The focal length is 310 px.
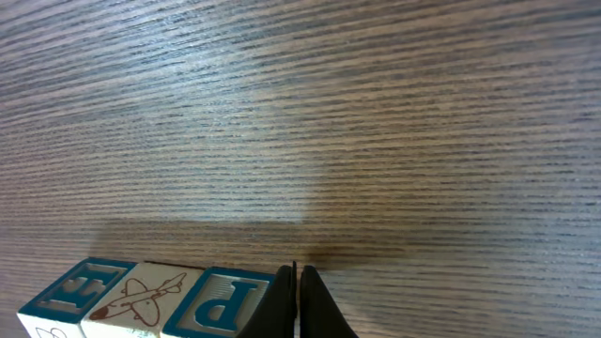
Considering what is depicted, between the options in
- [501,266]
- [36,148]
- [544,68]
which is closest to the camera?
[544,68]

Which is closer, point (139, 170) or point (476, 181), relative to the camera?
point (476, 181)

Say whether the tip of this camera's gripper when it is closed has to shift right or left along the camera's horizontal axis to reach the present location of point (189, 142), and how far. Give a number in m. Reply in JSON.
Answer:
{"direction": "left", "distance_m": 0.033}

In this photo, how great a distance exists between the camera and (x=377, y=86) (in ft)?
0.243

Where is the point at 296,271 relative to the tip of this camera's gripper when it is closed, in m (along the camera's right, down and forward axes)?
(0.000, 0.000, 0.007)

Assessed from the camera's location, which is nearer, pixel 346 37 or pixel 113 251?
pixel 346 37

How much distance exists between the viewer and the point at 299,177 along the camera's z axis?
0.089 metres

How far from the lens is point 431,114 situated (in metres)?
0.073

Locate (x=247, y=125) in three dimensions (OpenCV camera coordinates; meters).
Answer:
(-0.014, -0.012, 0.087)

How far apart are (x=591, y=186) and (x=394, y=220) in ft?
0.149

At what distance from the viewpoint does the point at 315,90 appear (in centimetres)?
7.8

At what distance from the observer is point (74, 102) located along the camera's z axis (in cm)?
10.0

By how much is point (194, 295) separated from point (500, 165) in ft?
0.325

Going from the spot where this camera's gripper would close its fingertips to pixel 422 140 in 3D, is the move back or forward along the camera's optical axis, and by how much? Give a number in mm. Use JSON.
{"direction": "back", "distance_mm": 18}

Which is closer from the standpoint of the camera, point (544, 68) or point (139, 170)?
point (544, 68)

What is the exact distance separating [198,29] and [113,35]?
0.090 feet

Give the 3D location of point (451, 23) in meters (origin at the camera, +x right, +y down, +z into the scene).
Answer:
(0.033, -0.031, 0.065)

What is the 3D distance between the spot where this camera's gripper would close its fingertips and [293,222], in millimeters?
18

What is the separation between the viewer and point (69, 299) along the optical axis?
0.109 m

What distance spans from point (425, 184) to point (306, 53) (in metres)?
0.046

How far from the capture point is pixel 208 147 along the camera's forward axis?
0.306ft

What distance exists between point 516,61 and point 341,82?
0.038 m

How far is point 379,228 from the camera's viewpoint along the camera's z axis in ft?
0.294

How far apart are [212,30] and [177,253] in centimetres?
8.2

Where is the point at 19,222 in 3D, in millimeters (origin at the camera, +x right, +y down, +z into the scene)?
(-125, 25, 135)

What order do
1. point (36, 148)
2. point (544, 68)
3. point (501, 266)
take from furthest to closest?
point (36, 148) > point (501, 266) > point (544, 68)

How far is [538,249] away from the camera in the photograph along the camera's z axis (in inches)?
3.15
